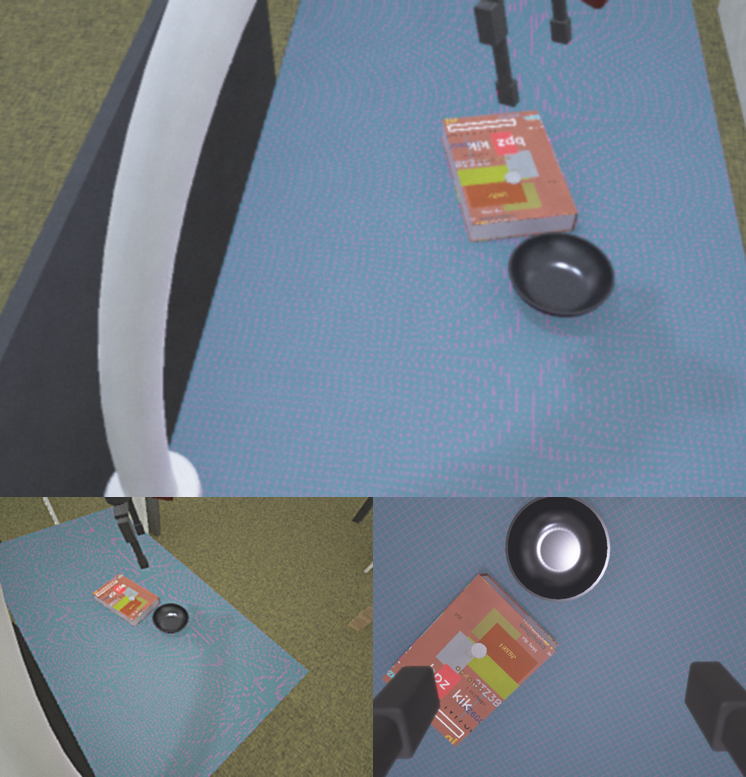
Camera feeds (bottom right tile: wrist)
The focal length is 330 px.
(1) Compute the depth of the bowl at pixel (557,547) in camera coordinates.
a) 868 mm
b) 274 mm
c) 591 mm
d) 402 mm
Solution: d
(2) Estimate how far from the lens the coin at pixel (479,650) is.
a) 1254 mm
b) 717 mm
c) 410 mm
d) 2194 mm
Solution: c
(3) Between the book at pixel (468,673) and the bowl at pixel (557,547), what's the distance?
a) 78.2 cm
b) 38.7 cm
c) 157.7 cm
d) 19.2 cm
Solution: d
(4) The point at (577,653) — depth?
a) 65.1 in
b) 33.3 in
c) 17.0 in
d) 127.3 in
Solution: c
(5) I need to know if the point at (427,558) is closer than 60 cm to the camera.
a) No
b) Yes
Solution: b
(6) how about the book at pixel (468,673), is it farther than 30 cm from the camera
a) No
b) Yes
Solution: b
